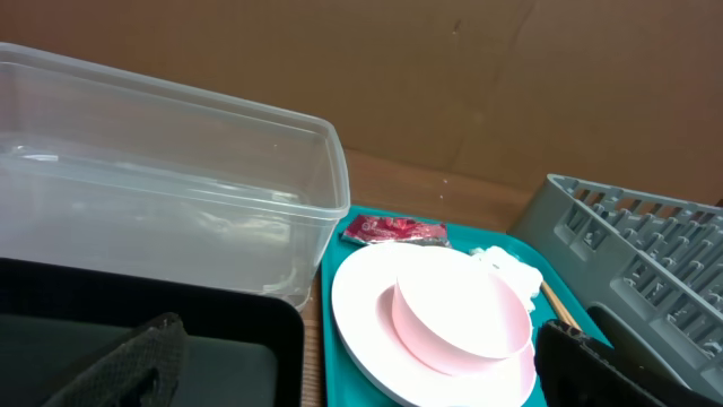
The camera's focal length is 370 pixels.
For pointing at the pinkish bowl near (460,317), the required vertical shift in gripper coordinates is down.
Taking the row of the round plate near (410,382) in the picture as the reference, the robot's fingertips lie above it.
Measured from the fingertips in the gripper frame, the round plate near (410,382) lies 3.6cm right, 16.2cm down and 11.2cm forward.
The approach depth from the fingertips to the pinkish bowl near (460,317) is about 19.4cm.
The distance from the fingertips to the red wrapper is 30.4cm.
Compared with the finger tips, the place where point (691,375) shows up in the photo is lower.
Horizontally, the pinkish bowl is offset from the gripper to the right.
